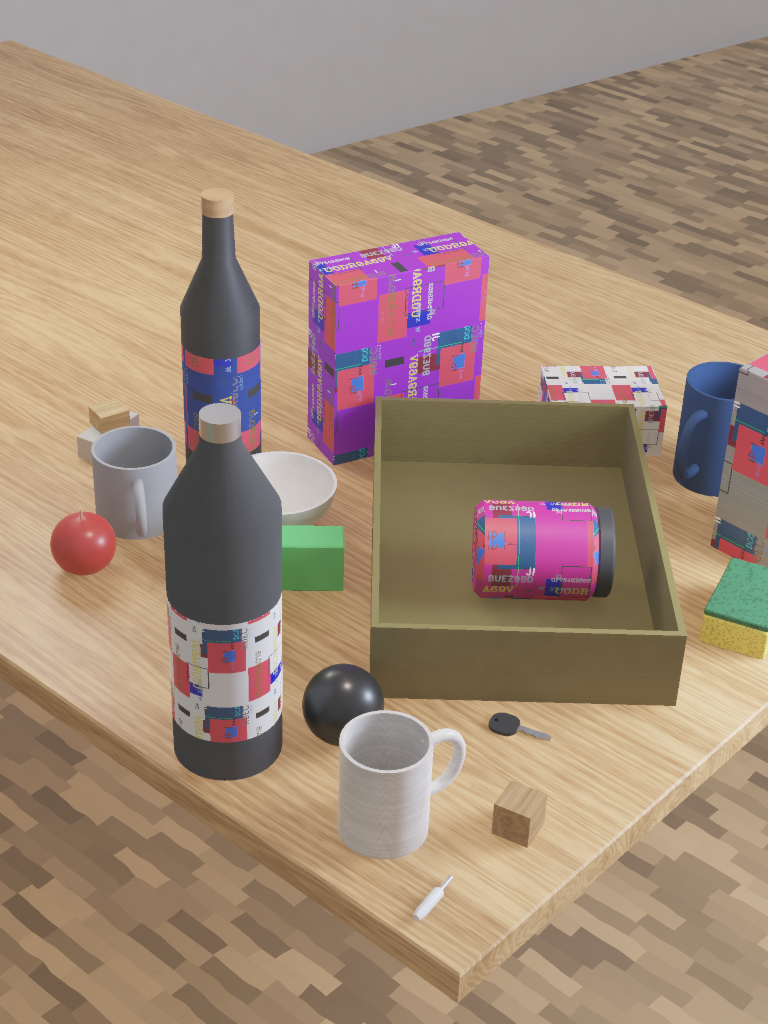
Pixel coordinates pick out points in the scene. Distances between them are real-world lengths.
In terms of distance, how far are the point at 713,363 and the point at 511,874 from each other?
65.8 centimetres

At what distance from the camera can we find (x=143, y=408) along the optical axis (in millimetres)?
1842

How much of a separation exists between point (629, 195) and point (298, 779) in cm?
336.5

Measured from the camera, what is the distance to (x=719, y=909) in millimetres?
2404

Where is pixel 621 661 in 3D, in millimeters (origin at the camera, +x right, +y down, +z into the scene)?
(198, 124, 1431)

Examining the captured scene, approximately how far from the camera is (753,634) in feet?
4.925

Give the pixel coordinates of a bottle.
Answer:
(224, 605)

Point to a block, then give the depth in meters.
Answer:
[109, 415], 1.740 meters

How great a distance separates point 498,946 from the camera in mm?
1235

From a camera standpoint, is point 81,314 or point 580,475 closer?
point 580,475

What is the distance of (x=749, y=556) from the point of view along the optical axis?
1626 millimetres

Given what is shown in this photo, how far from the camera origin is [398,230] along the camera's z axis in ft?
7.357

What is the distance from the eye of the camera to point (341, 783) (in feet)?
4.212

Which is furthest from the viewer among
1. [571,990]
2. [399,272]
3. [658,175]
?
[658,175]

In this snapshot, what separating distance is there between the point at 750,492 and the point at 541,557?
0.736 feet

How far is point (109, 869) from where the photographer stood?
2.432 m

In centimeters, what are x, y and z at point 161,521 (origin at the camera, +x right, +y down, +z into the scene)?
(-21.2, 0.9, 163.8)

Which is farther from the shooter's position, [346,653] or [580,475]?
[580,475]

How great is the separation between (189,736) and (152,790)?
1257 mm
